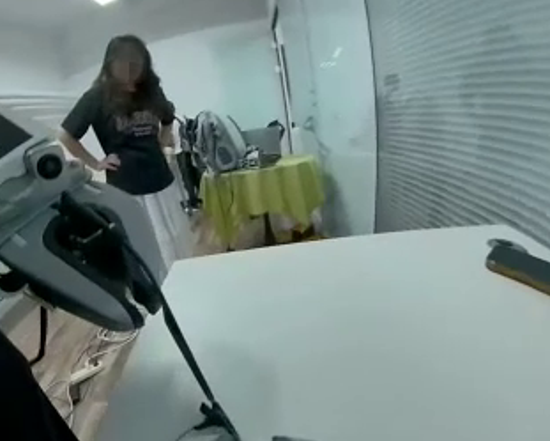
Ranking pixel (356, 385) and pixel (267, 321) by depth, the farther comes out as pixel (267, 321).
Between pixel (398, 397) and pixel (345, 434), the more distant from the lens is pixel (398, 397).
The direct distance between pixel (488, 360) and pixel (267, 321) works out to 0.203 m.
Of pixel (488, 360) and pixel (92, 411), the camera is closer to pixel (488, 360).
